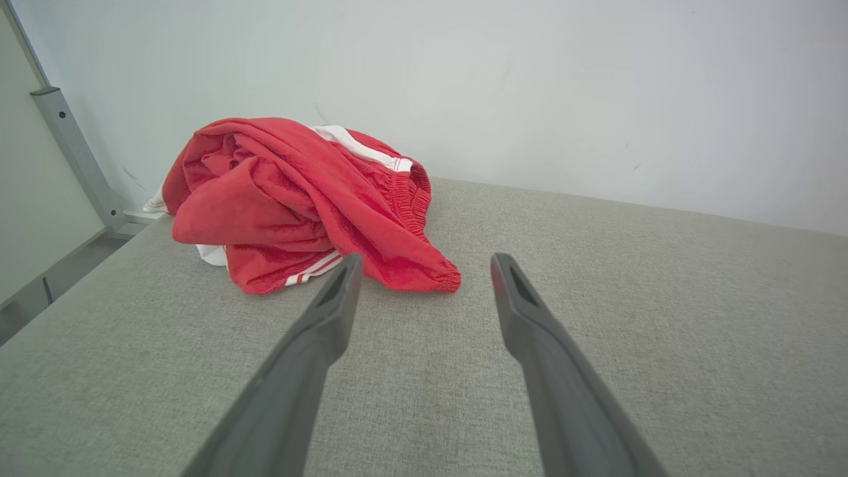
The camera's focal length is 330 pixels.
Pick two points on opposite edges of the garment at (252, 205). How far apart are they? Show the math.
Actual size ~ 27.7 cm
Edges: (147, 206), (428, 204)
Size in the image = sqrt((428 - 147)**2 + (206 - 204)**2) = 281 px
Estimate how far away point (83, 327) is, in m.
0.216
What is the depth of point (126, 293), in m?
0.241
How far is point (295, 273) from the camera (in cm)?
24.3
